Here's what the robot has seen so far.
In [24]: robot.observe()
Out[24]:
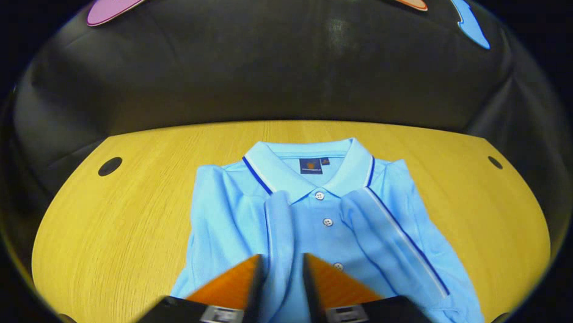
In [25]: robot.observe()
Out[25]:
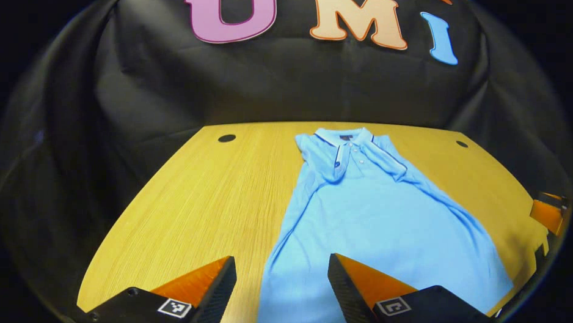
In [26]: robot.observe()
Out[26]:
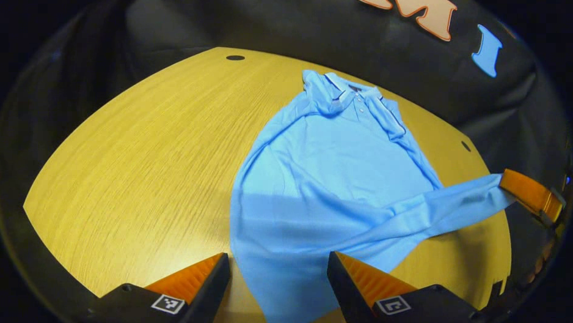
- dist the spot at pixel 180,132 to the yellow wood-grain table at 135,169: 85 mm
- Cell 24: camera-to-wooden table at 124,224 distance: 150 mm
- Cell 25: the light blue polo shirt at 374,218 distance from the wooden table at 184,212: 309 mm
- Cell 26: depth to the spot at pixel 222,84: 350 mm
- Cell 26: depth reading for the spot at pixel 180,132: 239 mm
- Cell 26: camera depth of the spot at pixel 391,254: 170 mm
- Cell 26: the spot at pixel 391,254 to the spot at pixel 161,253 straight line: 237 mm
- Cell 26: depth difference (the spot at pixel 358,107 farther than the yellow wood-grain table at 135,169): 190 mm
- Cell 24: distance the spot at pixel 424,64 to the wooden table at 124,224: 506 mm
